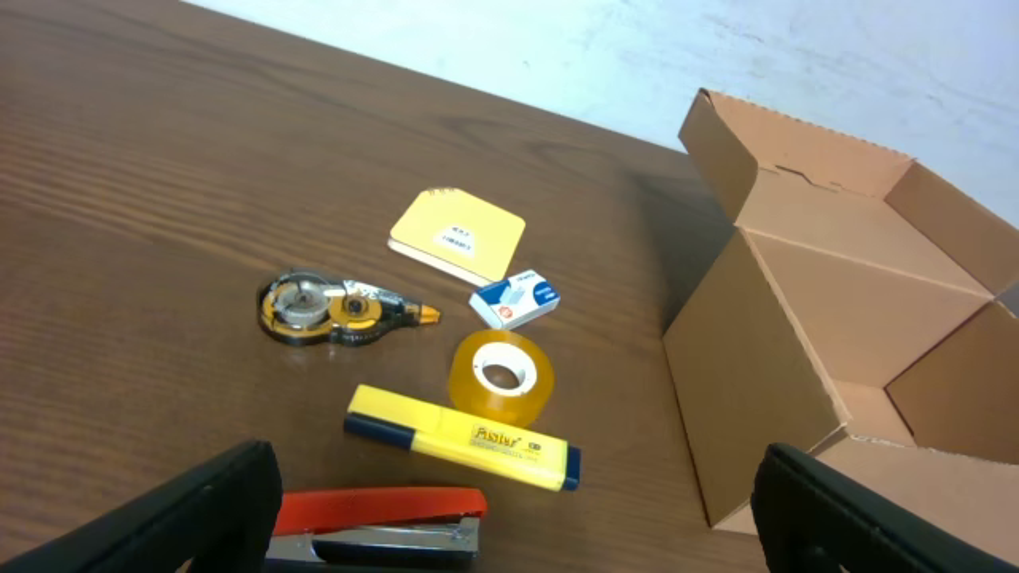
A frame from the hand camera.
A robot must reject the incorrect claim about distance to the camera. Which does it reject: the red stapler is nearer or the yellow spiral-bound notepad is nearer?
The yellow spiral-bound notepad is nearer.
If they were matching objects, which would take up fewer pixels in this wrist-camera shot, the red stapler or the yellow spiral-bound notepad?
The yellow spiral-bound notepad.
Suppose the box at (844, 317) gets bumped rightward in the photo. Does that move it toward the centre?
No.
